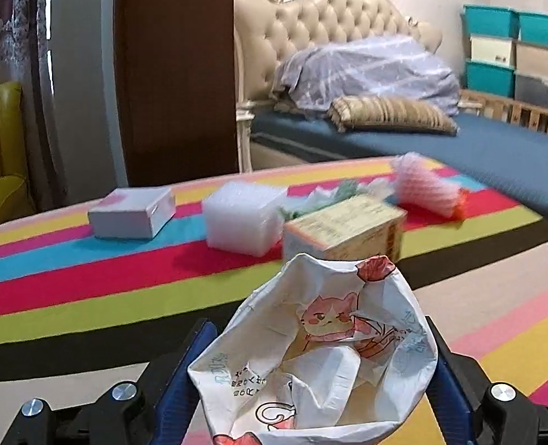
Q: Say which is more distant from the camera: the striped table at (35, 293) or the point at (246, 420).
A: the striped table at (35, 293)
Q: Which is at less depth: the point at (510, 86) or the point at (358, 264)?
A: the point at (358, 264)
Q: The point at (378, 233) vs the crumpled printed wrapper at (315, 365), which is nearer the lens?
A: the crumpled printed wrapper at (315, 365)
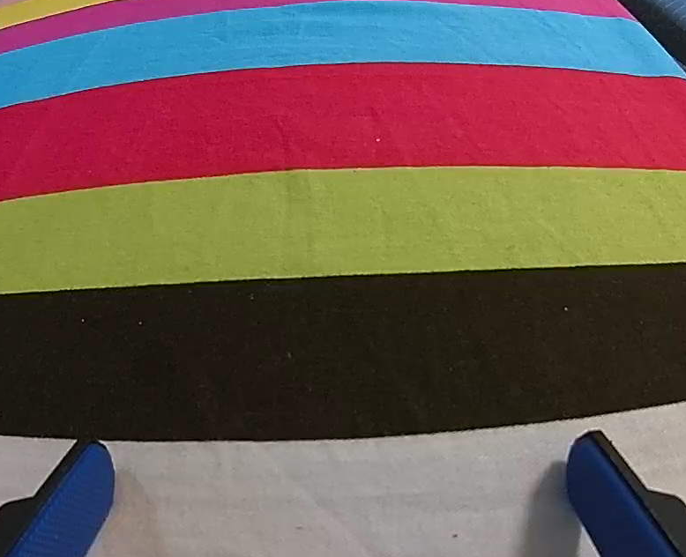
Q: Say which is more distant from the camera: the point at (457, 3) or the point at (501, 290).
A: the point at (457, 3)
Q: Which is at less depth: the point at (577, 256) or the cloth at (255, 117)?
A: the point at (577, 256)
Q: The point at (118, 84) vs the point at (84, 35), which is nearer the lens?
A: the point at (118, 84)
